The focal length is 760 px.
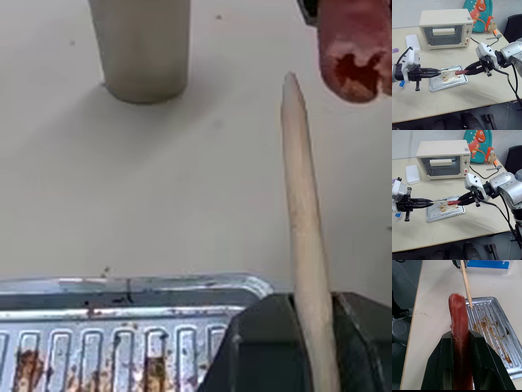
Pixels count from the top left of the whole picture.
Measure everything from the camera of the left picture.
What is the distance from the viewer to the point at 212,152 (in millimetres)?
389

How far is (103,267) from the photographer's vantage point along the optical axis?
332 millimetres

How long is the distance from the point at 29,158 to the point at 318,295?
0.319 metres

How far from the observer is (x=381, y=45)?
0.493 feet

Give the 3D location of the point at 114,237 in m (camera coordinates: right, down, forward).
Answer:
(-0.037, 0.019, 0.347)

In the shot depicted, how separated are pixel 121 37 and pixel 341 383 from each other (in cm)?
33.5

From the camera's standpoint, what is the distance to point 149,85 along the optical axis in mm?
412

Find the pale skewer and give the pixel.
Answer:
(308, 260)

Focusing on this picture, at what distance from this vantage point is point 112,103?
1.395 ft

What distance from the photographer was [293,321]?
0.082 meters

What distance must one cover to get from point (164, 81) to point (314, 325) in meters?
0.336

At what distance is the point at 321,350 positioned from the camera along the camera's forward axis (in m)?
0.083

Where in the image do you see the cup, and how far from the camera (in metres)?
[137, 3], 0.377 metres

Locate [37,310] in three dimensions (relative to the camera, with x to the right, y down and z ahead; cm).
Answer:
(-6.5, 4.7, 31.1)

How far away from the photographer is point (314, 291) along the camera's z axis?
93 millimetres
